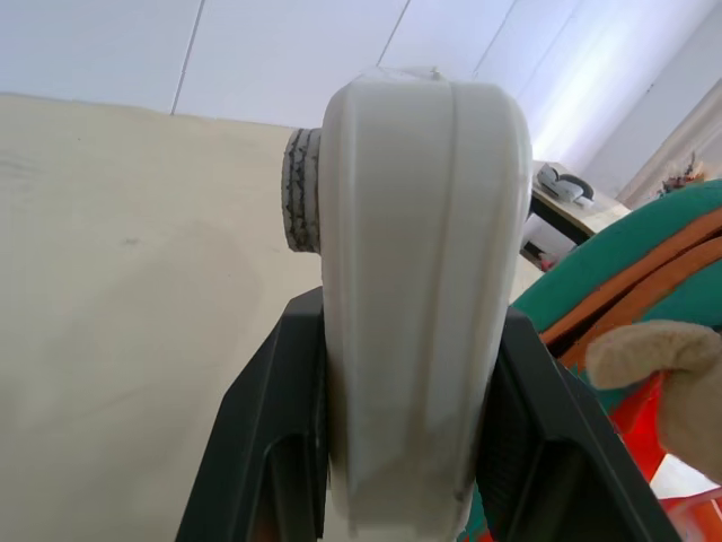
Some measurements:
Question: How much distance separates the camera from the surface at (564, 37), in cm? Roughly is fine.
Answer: roughly 98 cm

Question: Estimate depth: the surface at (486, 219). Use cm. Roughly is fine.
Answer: roughly 6 cm

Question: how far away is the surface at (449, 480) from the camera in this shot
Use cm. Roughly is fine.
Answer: roughly 7 cm

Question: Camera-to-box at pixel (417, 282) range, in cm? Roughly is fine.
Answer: roughly 6 cm

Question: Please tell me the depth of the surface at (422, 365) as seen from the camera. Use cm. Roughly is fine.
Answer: roughly 6 cm

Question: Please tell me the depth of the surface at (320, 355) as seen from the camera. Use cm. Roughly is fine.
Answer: roughly 7 cm

